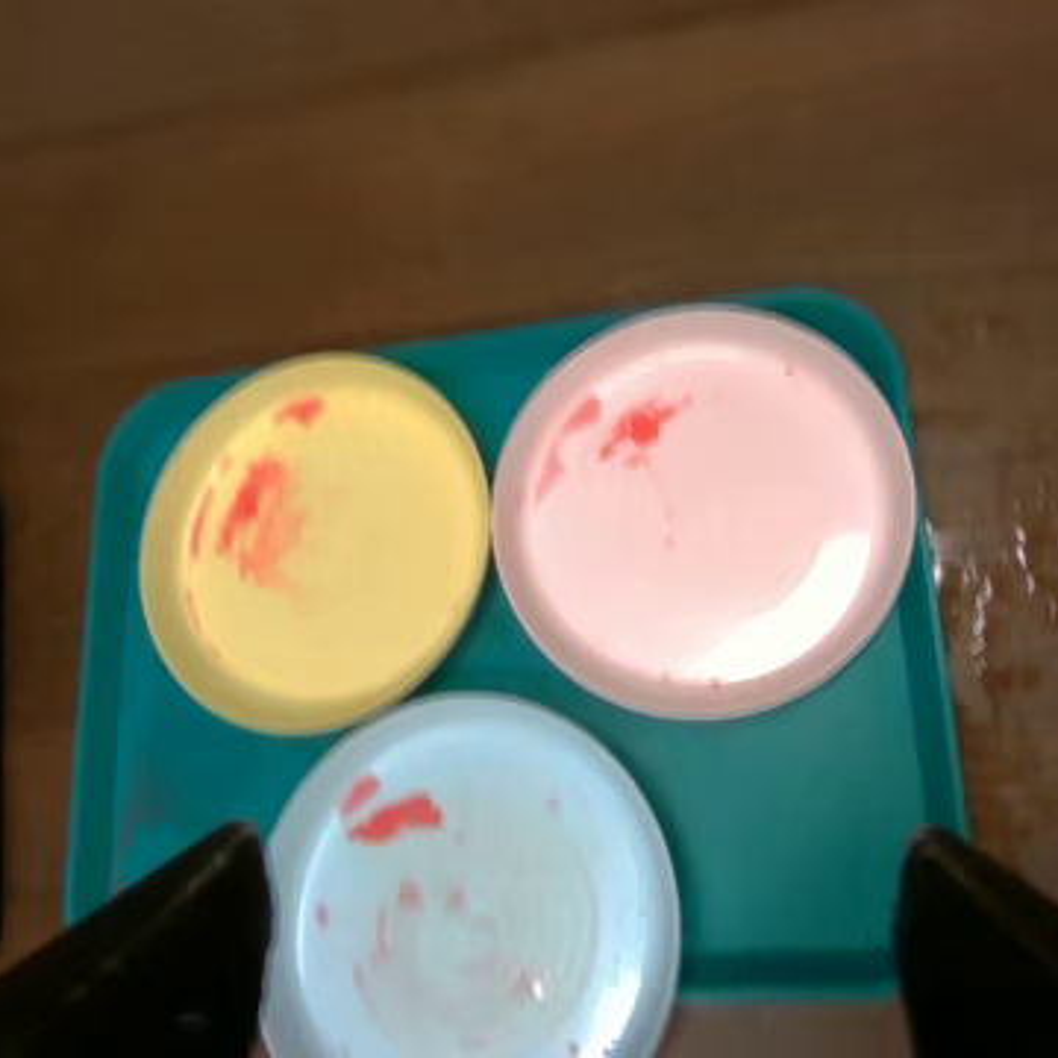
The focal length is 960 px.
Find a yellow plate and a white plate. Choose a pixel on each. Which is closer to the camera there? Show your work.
Yellow plate: at (315, 524), depth ≈ 48.0 cm
White plate: at (465, 847), depth ≈ 41.8 cm
Depths: 41.8 < 48.0
Closer: white plate
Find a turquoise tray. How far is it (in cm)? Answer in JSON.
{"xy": [794, 792], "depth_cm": 40.0}
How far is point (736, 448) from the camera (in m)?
0.439
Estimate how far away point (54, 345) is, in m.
0.558
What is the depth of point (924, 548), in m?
0.406
